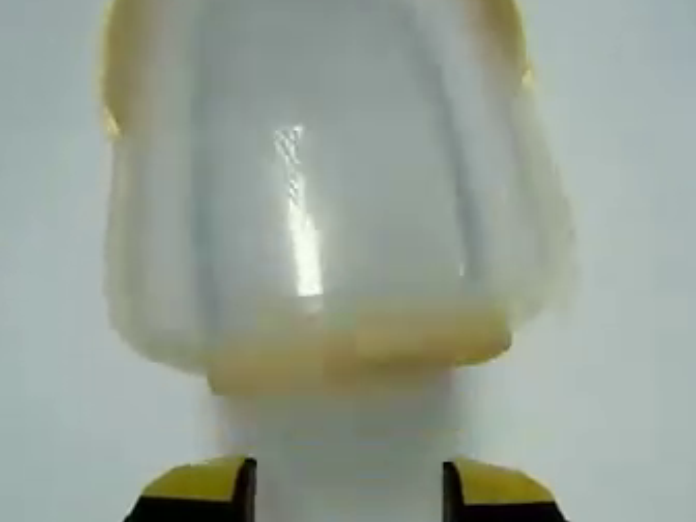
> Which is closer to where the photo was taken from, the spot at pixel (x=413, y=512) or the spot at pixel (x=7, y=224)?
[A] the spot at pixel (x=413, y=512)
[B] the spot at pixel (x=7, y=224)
A
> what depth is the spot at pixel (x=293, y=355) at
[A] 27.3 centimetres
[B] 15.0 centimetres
B
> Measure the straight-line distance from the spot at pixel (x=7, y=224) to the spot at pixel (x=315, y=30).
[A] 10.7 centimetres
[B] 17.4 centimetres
B
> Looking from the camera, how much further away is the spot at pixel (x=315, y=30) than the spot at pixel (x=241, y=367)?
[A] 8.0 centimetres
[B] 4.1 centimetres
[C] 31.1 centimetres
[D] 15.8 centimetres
B
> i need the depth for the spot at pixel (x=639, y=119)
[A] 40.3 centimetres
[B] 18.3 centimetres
B
